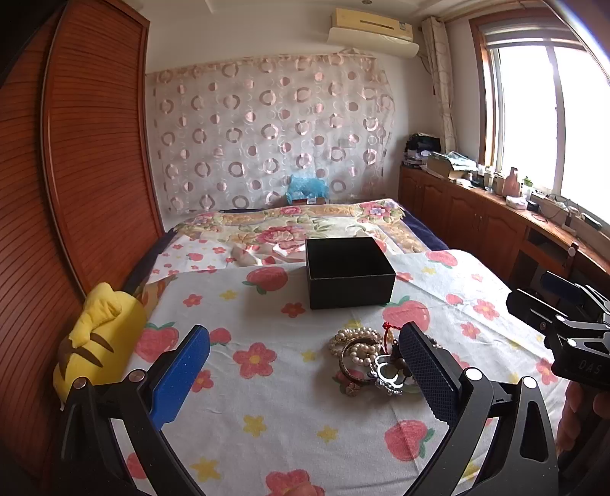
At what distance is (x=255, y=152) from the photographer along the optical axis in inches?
73.80

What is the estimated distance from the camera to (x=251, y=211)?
1463mm

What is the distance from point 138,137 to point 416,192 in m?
2.17

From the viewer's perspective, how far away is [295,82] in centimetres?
160.7

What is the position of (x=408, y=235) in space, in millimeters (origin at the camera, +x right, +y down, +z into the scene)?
(561, -131, 1172)

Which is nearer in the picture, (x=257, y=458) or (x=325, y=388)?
(x=257, y=458)

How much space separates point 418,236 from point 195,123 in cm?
195.7

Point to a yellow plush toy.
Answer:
[97,343]

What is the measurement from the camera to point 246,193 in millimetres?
2050

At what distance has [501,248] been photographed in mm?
1049

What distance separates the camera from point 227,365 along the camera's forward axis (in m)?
0.26

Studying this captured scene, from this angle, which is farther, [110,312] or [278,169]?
[278,169]

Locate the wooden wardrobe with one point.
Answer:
(88, 160)

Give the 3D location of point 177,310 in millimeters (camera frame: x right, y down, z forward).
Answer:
(-208, 83, 339)

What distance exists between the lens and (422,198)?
1.84 metres

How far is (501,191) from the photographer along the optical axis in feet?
3.94

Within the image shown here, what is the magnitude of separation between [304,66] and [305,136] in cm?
67.5

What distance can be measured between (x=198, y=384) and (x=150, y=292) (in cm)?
43.9

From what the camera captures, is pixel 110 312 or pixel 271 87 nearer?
pixel 110 312
